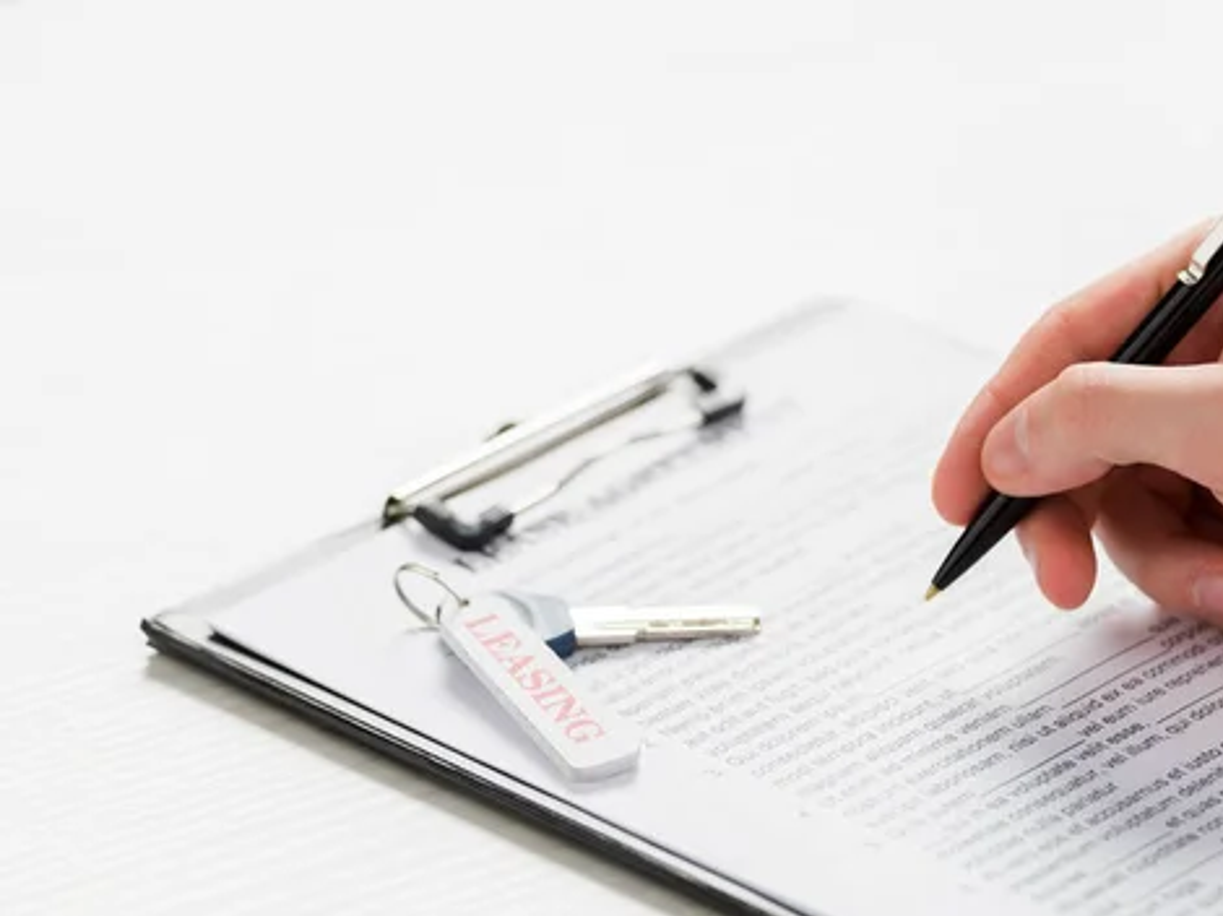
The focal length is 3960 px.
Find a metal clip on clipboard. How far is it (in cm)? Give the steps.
Location: (547, 441)
Endpoints: (386, 524), (716, 378)
Size in pixels = √((716 - 386)² + (524 - 378)²) = 361 px
Physical size ≈ 8.1 cm
Depth = focal length × physical size / size in pixels = 3960 × 8.1 / 361 = 88.9 cm
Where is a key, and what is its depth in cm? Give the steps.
Location: (628, 623)
Endpoints: (526, 620), (758, 623)
Size in pixels = √((758 - 526)² + (623 - 620)²) = 232 px
Physical size ≈ 4.8 cm
Depth = focal length × physical size / size in pixels = 3960 × 4.8 / 232 = 81.9 cm
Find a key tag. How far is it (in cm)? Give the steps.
Location: (529, 680)
Endpoints: (402, 565), (631, 768)
Size in pixels = √((631 - 402)² + (768 - 565)²) = 306 px
Physical size ≈ 6.1 cm
Depth = focal length × physical size / size in pixels = 3960 × 6.1 / 306 = 78.9 cm
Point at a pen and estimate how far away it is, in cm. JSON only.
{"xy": [1182, 305], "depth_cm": 82.3}
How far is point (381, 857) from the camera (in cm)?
75.7
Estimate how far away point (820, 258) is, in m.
1.011
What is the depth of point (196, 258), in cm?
101.7
